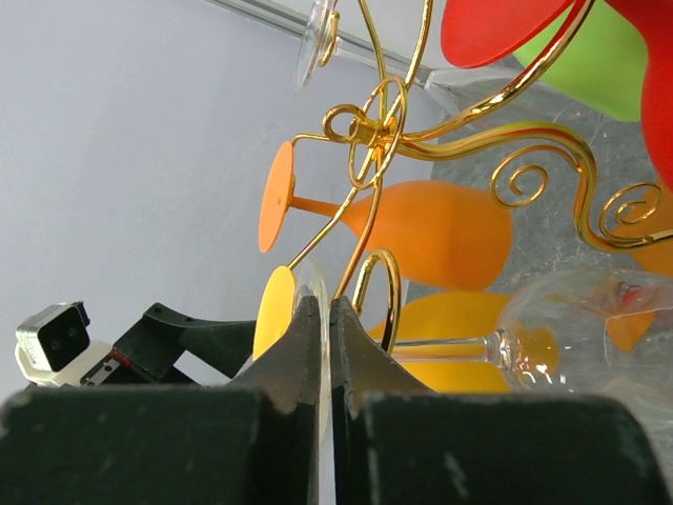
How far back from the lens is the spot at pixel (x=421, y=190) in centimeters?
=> about 32.9 centimetres
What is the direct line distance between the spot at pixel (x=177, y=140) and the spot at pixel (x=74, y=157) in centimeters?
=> about 16.0 centimetres
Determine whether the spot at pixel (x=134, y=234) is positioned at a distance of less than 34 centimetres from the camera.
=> no
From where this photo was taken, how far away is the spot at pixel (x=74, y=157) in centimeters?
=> about 70.9 centimetres
